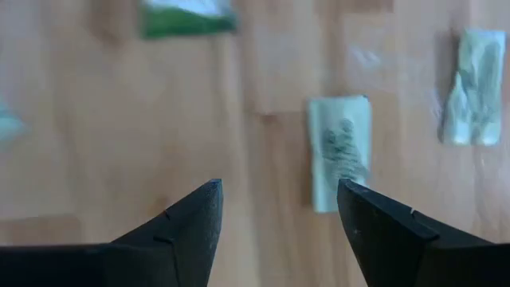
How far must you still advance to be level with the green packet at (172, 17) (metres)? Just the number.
0.046
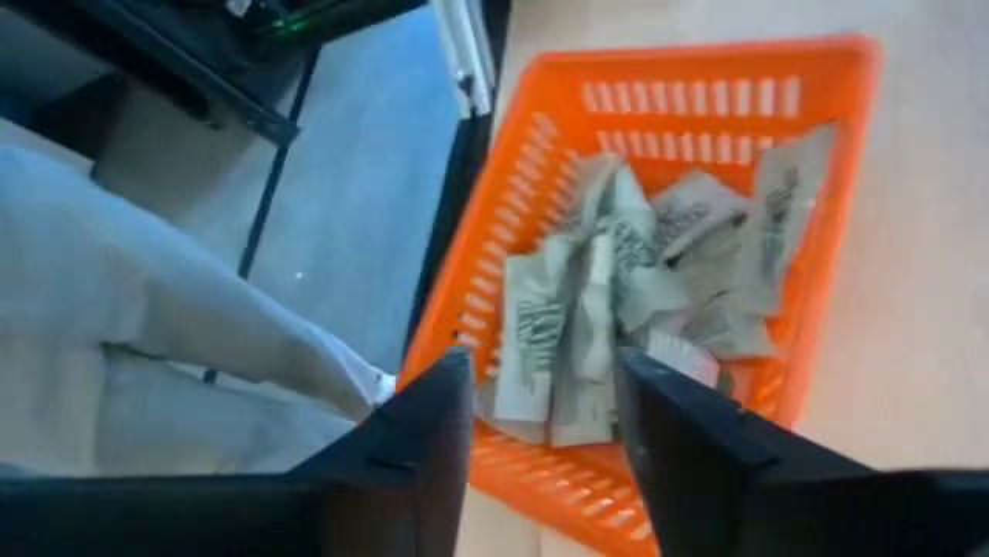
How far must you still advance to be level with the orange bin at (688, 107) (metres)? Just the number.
0.094
